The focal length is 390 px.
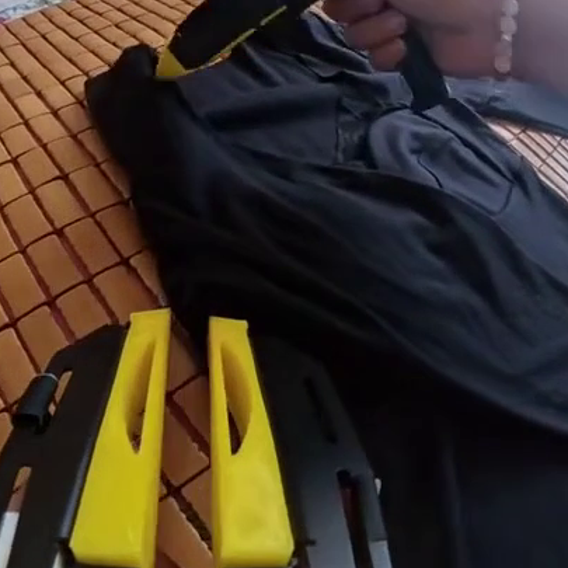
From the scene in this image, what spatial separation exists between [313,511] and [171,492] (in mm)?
119

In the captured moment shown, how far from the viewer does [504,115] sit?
1.311 ft

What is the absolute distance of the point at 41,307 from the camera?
0.185 metres

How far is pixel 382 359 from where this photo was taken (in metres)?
0.196

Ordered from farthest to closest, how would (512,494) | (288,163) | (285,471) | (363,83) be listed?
(363,83)
(288,163)
(512,494)
(285,471)

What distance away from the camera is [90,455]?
6.7 centimetres

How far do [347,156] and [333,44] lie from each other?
176mm

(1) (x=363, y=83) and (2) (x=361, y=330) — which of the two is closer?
(2) (x=361, y=330)

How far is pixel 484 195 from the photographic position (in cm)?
30.2

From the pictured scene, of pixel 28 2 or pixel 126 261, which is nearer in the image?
pixel 126 261

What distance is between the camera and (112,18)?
13.96 inches

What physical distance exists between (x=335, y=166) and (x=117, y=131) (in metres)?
0.149

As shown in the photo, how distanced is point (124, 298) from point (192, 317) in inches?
1.58

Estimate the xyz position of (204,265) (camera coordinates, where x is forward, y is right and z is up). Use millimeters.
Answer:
(203, -41, 10)

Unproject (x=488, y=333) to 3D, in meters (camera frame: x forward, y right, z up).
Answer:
(0.229, 0.127, -0.028)

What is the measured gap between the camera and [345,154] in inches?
11.23

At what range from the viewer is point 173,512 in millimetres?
153

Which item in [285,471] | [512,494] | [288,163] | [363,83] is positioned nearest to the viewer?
[285,471]

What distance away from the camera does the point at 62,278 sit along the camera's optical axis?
19.6cm

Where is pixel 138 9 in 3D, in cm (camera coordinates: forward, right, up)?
(37.3, -14.9, 32.2)

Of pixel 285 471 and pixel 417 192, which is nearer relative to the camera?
pixel 285 471

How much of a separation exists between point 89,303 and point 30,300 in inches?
1.36
